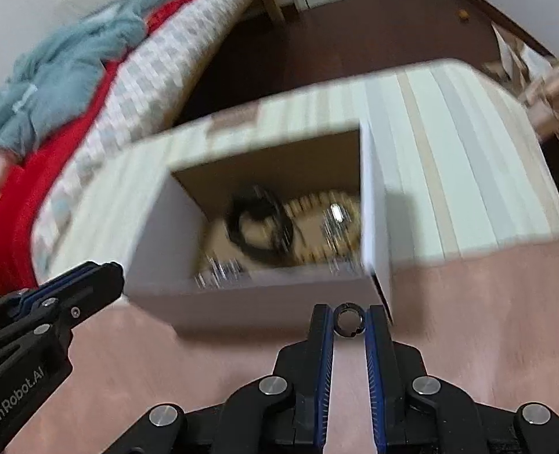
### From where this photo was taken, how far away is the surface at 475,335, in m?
Approximately 0.188 m.

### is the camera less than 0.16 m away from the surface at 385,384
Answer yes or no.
Yes.

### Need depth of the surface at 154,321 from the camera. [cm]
Approximately 30.2 cm.

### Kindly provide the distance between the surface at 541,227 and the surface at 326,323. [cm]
Approximately 20.1 cm.

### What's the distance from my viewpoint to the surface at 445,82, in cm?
Approximately 33.3 cm.

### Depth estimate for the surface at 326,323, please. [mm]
Approximately 105 mm.

